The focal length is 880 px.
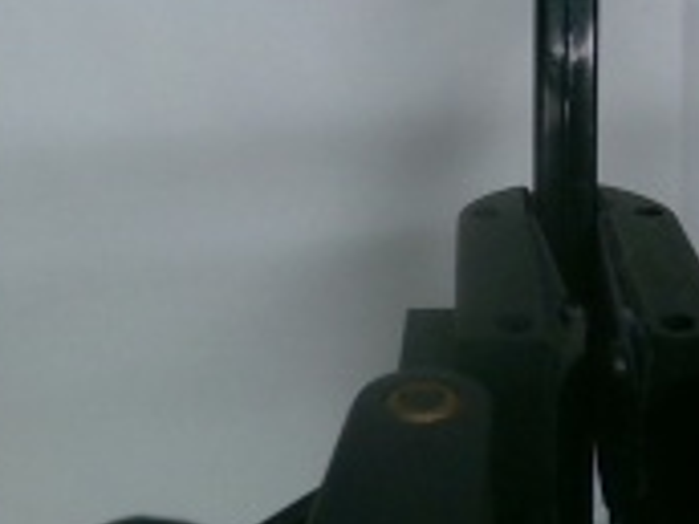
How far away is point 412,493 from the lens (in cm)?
6.3

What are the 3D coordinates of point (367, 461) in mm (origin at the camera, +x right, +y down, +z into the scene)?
(2, 15, 67)

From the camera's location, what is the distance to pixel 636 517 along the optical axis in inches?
3.13

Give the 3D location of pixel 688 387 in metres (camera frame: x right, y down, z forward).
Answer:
(0.030, 0.011, 0.076)

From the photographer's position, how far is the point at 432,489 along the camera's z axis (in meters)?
0.063

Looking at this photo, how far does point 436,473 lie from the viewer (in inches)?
2.55

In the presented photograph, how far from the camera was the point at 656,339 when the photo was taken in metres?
0.075

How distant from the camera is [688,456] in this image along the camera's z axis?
7.7 cm

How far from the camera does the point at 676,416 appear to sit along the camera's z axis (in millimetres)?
76

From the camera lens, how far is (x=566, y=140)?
9.5 cm

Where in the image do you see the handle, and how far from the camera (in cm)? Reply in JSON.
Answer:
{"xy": [566, 42], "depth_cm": 9.2}
